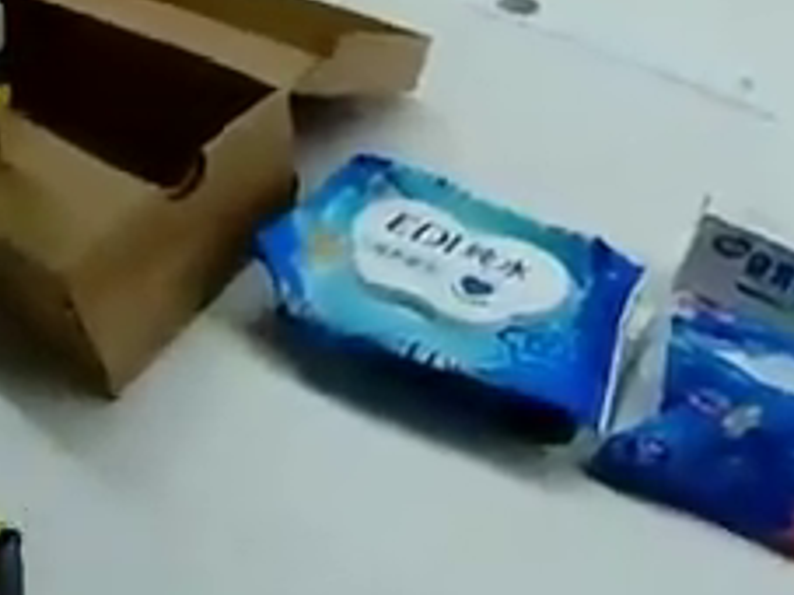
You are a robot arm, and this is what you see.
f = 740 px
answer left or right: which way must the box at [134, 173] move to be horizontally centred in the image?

Right

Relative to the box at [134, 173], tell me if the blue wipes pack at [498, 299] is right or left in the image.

Right

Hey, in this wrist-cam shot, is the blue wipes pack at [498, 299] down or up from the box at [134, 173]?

Down

